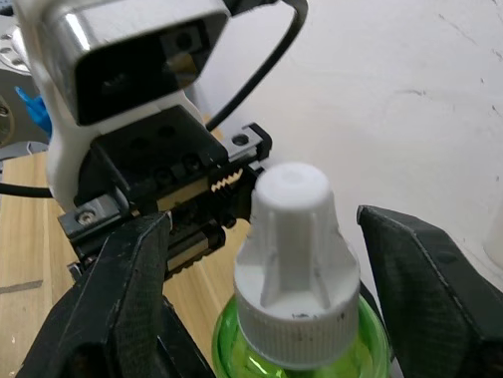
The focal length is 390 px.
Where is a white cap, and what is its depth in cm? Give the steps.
Position in the image: (296, 266)
Endpoints: (297, 163), (297, 369)
Size in the image = 369 − 163 = 206 px
Physical size ≈ 4.6 cm
Depth = focal length × physical size ÷ size in the image = 390 × 4.6 ÷ 206 = 8.7 cm
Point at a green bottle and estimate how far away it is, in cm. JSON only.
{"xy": [300, 346], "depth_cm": 8.5}
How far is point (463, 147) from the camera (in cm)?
22.1
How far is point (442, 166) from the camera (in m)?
0.24
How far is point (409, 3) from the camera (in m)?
0.23
